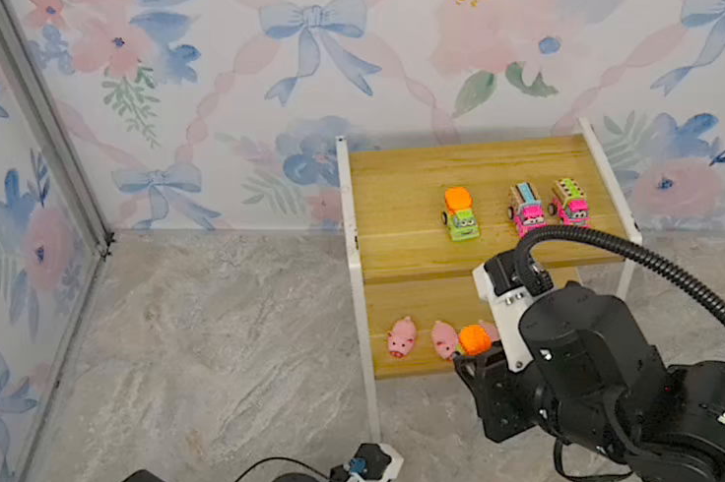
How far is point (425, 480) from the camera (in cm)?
95.6
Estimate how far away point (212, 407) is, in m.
1.026
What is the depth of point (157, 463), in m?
0.971
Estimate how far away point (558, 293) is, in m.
0.506
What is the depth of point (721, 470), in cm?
44.4
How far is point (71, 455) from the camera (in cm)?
98.0
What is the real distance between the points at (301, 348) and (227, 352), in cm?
11.0
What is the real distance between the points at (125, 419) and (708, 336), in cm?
84.9
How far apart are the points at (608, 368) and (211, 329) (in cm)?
77.3
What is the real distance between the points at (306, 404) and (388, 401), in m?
0.114
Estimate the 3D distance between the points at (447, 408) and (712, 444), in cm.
60.1
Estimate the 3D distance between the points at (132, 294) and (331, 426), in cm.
40.0
